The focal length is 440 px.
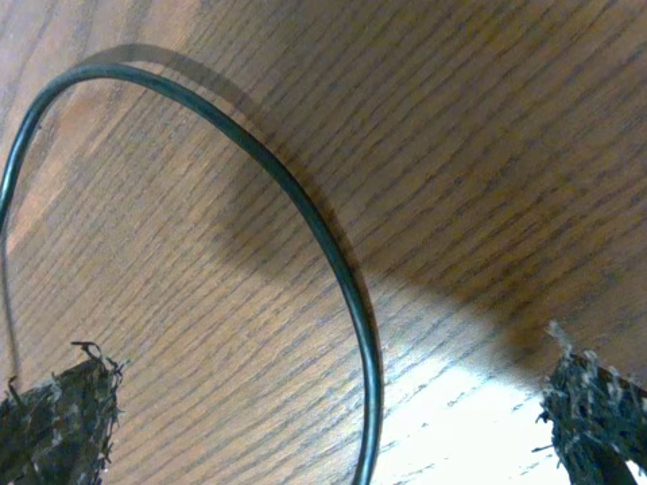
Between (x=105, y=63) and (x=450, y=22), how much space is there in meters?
0.113

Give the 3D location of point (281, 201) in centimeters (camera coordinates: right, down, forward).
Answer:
(-1.2, -1.2, 12.7)

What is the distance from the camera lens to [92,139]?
0.504 ft

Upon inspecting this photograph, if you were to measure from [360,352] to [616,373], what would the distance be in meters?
0.061

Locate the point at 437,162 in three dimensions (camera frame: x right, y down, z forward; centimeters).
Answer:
(2.8, -2.0, 10.9)

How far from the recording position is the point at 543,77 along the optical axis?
97 millimetres

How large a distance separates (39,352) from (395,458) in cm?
15.1

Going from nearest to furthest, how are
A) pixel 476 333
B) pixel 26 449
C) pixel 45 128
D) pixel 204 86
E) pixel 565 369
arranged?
pixel 26 449
pixel 565 369
pixel 476 333
pixel 204 86
pixel 45 128

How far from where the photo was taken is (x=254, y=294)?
13.5 centimetres

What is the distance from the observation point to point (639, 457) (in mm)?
70

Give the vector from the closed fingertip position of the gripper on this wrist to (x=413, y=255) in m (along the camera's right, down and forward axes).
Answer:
(0.024, -0.031, 0.019)

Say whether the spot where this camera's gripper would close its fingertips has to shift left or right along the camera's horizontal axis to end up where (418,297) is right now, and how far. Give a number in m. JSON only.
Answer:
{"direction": "right", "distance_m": 0.026}

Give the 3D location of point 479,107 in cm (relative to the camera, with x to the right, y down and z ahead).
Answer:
(3.7, -3.2, 10.3)

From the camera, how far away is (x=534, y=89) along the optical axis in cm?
9.8

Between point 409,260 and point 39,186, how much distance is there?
145 millimetres

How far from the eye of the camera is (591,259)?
98 millimetres

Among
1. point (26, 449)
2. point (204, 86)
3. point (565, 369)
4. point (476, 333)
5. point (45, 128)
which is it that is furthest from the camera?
point (45, 128)

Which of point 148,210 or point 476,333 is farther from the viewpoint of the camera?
point 148,210

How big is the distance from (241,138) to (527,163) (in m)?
0.075

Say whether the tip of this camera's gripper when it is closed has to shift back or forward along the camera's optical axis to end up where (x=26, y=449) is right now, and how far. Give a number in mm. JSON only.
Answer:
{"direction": "back", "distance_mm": 28}

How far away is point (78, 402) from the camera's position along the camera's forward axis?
0.081m

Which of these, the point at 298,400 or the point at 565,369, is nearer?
the point at 565,369

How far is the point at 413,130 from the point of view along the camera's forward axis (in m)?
0.110

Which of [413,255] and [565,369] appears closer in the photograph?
[565,369]

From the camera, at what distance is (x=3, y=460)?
0.063 m

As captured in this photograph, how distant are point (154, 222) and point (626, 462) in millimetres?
138

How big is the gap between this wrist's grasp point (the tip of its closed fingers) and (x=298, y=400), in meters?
0.041
